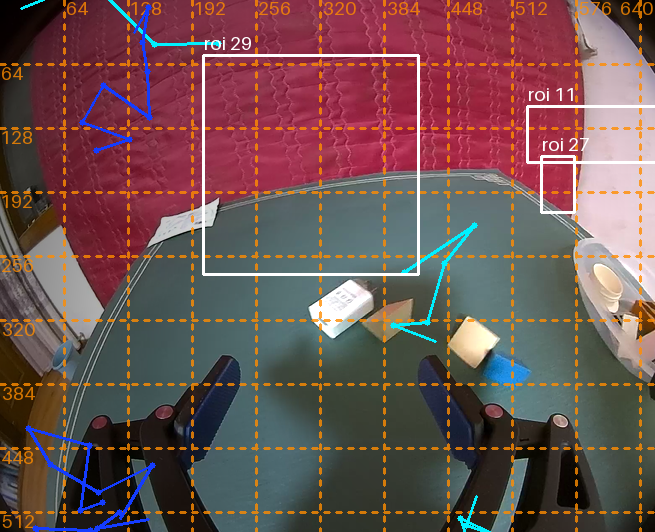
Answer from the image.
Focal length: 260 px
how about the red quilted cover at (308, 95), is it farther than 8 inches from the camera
Yes

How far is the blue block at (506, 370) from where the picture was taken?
5.2 inches

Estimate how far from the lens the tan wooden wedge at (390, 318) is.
7.0 inches

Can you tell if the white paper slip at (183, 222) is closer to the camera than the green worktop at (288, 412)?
No

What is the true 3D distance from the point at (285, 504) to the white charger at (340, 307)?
5.7 inches

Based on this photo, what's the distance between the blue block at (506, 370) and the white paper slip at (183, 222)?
20.8 inches

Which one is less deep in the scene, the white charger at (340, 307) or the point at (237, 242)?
The white charger at (340, 307)

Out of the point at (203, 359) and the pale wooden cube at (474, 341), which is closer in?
The pale wooden cube at (474, 341)

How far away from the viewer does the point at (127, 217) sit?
19.4 inches

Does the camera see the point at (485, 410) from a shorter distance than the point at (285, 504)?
Yes

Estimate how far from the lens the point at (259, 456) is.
5.0 inches

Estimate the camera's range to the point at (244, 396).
6.4 inches

